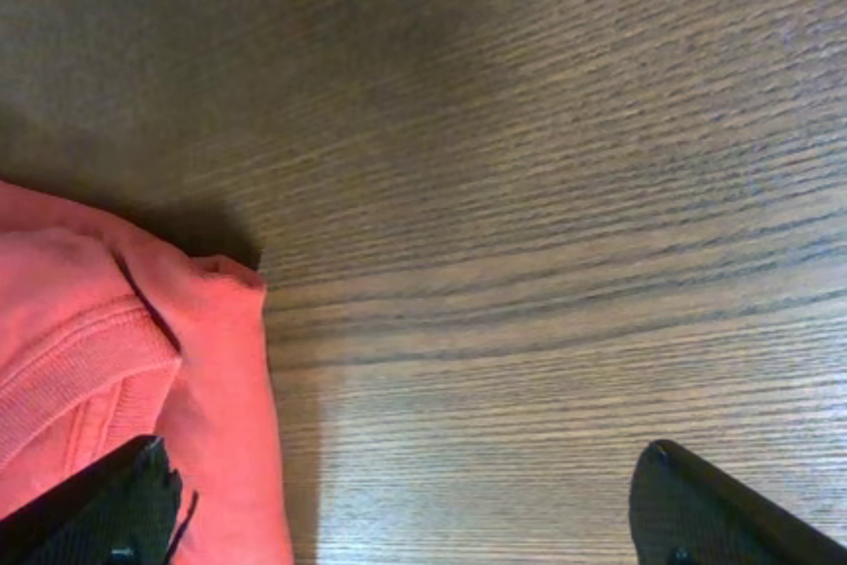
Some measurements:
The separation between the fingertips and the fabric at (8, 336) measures 138 mm.
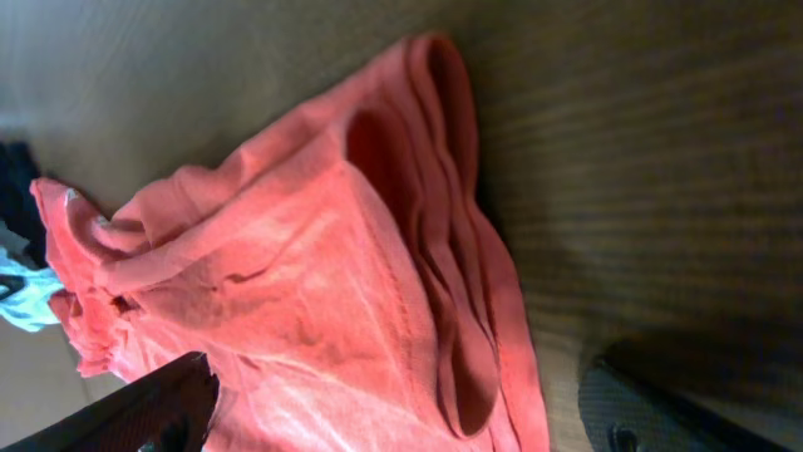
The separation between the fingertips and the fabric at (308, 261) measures 71 mm.
